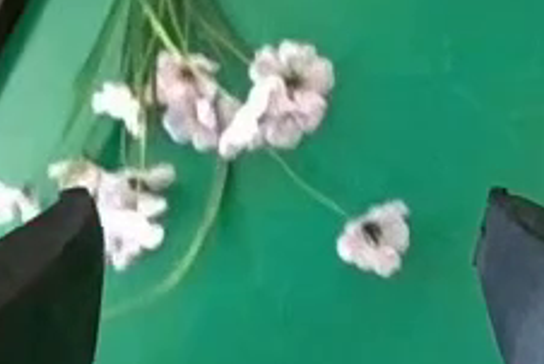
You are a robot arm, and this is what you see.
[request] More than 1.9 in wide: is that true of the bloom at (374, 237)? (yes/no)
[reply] no
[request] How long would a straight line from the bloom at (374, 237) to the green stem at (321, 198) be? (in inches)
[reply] 1.4 in
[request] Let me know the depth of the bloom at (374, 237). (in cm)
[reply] 30.8 cm
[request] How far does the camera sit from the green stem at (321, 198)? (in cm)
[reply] 33.8 cm
